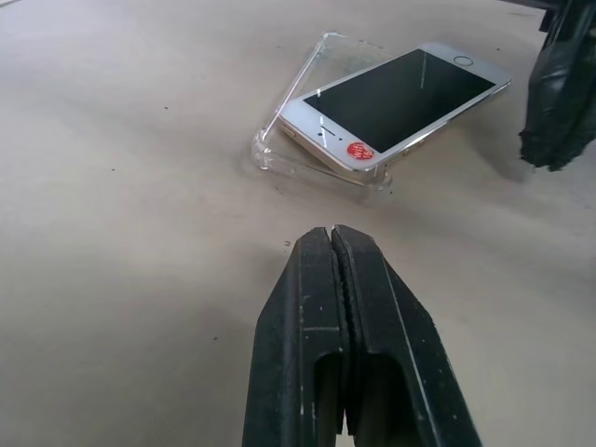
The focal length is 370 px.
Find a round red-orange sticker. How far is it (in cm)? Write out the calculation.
Position in the image: (357, 149)
Opposite edges: (347, 151), (372, 151)
Size in pixels = 372 − 347 = 25 px
True size ≈ 1.0 cm
Distance from the camera = focal length × true size / size in pixels = 370 × 1.0 / 25 = 14.8 cm
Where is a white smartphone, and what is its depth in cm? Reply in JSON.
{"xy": [382, 126], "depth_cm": 16.3}
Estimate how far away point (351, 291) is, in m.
0.07
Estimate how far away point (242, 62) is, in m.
0.20
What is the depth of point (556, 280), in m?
0.13
